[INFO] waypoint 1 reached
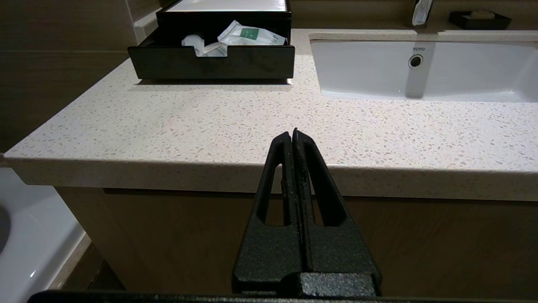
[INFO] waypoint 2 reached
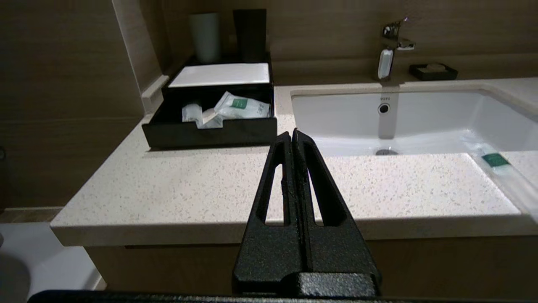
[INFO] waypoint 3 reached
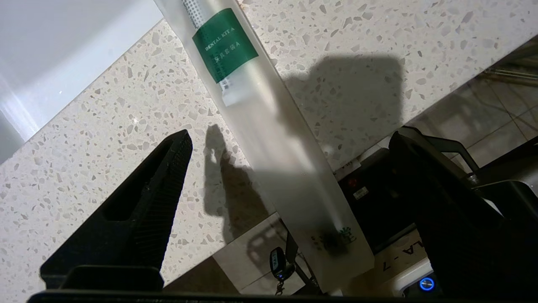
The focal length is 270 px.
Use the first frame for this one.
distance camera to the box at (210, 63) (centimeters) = 36
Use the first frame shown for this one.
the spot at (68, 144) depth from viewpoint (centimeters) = 28
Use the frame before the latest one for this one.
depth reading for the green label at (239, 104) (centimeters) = 50
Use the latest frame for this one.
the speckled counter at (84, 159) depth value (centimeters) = 18
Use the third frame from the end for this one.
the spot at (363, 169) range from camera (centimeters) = 24
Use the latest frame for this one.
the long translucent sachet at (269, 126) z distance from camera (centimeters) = 15
